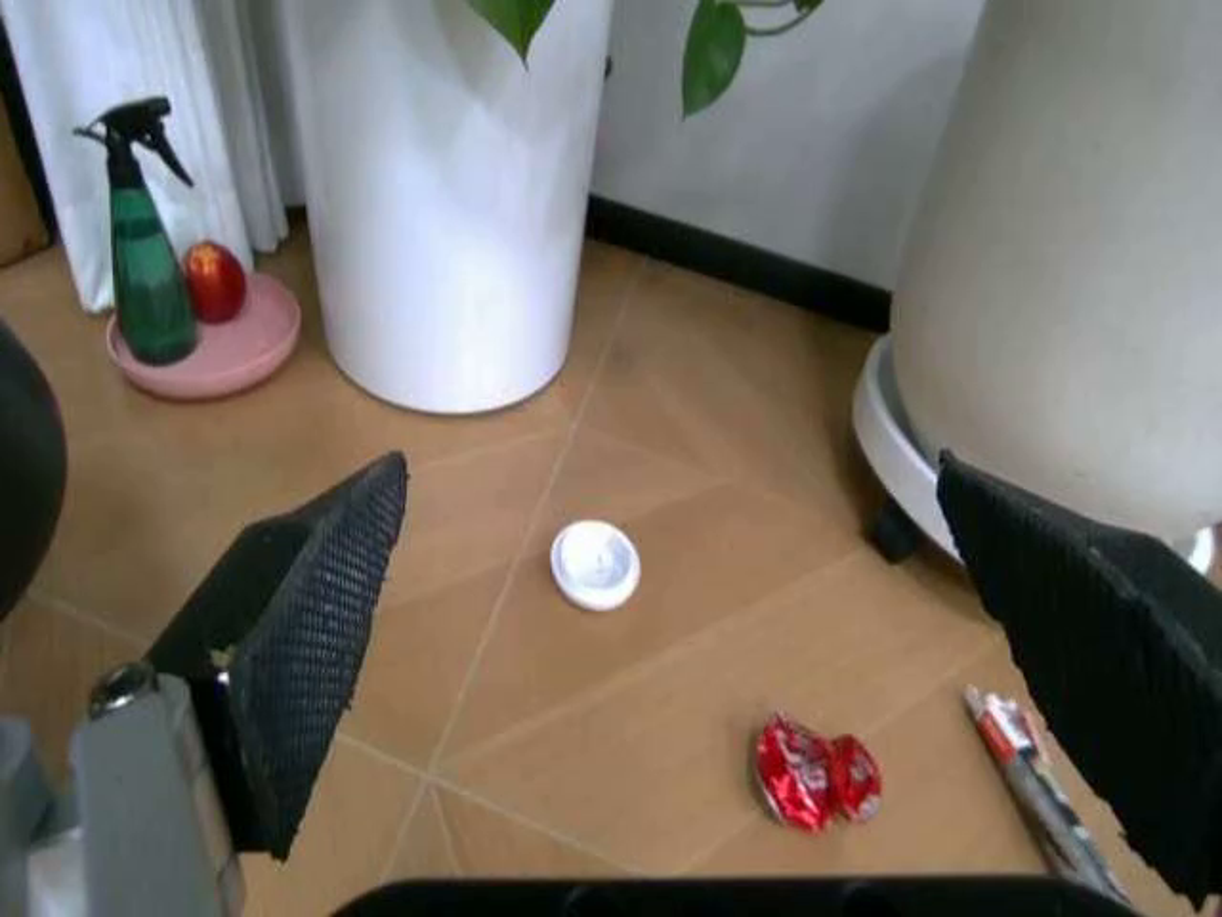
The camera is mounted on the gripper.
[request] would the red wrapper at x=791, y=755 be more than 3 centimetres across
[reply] yes
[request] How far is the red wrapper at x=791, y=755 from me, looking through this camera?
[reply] That's 50.4 centimetres.
